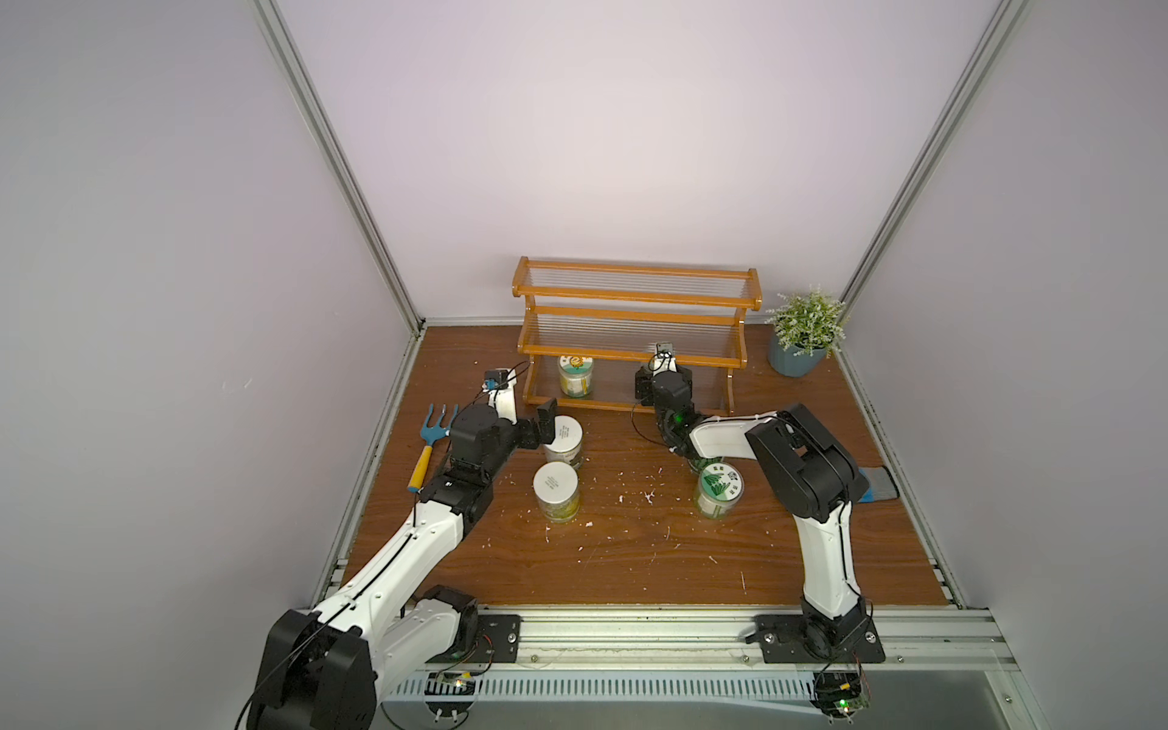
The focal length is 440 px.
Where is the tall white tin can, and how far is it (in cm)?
(555, 483), 82.6 cm
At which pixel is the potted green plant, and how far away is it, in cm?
(793, 348), 101.1 cm
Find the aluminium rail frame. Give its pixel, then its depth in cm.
(616, 652), 74.2 cm
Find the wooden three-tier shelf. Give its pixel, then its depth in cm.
(616, 317), 97.8 cm
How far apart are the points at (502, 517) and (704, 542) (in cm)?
40.3
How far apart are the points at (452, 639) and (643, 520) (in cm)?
39.6
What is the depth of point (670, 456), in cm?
78.6
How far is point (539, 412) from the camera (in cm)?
74.4
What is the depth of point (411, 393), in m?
1.103
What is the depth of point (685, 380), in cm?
91.7
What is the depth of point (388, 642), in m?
0.527
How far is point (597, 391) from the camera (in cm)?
109.7
